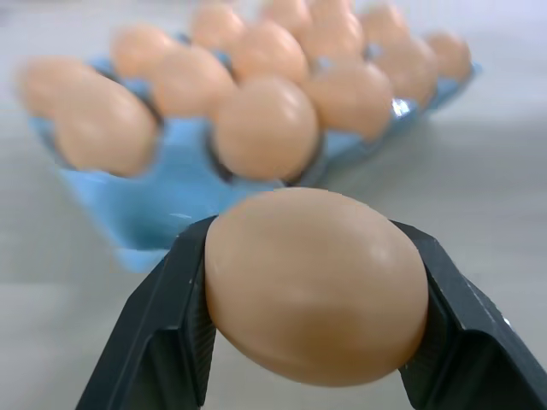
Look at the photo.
The depth of the egg at pixel (316, 286) is 6.1 centimetres.
The scene depth at the point at (381, 307) is 6.0 centimetres.
Given the point at (63, 153) and the point at (321, 33), the farther one from the lens is the point at (321, 33).
How much farther the point at (391, 112) is than the point at (125, 219) from the camera: 3.2 centimetres.
The z-distance from the camera to the point at (393, 331) is 6.0 centimetres.
Straight-line distance, the point at (381, 307) to the egg at pixel (316, 286): 1.2 centimetres.
The point at (228, 230) sits 7.2 centimetres from the camera.
